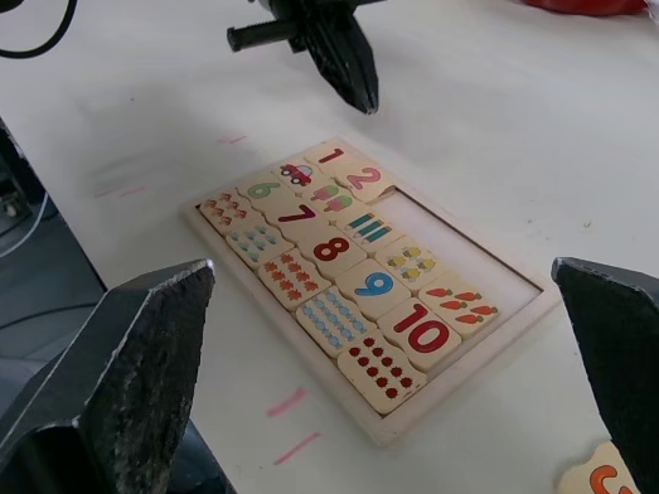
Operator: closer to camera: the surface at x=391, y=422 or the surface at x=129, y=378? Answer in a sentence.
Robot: Comparing the surface at x=391, y=422 and the surface at x=129, y=378, the smaller distance from the camera belongs to the surface at x=129, y=378.
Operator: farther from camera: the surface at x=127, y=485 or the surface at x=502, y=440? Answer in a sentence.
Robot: Between the surface at x=127, y=485 and the surface at x=502, y=440, the one lying at greater depth is the surface at x=502, y=440.
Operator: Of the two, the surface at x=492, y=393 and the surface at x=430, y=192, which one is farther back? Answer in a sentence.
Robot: For the surface at x=492, y=393 versus the surface at x=430, y=192, the deeper object is the surface at x=430, y=192.
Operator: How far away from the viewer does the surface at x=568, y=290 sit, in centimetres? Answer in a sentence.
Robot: Seen from the camera, the surface at x=568, y=290 lies at a depth of 9.5 centimetres.
